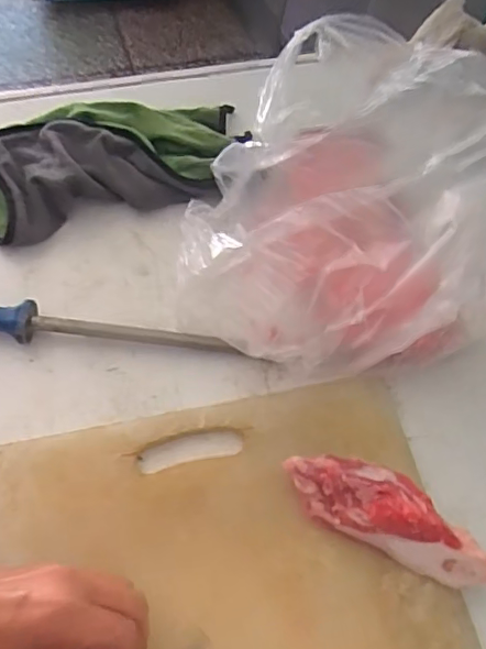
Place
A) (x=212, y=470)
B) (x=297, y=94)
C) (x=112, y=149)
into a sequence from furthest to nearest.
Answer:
1. (x=297, y=94)
2. (x=112, y=149)
3. (x=212, y=470)

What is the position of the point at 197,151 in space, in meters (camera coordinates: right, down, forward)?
(-0.045, -0.173, 0.627)

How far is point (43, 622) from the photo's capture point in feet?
1.10

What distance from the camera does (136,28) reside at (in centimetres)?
215.4

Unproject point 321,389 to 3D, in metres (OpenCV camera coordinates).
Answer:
(0.067, 0.056, 0.523)

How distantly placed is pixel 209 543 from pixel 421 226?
28.2 centimetres

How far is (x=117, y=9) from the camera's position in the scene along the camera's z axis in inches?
83.68

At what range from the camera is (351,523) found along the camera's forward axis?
1.478 ft

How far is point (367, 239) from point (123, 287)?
0.754 feet

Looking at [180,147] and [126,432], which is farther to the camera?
[180,147]

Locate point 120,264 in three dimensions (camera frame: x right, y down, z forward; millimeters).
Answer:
(-115, -56, 586)

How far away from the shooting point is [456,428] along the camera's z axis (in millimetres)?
521

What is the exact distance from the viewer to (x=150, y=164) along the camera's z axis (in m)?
0.62

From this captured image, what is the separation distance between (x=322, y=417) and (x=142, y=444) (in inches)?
5.91

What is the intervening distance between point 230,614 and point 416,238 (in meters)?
0.30

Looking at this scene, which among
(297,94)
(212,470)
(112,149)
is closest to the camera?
(212,470)

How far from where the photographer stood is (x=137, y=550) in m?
0.45

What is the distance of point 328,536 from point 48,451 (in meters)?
0.22

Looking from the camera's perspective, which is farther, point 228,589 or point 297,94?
point 297,94

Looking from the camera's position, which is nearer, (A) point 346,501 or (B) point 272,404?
(A) point 346,501

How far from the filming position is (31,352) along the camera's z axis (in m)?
0.53

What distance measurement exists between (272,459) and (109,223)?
28.6cm

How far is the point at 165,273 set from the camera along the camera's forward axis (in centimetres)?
57.8
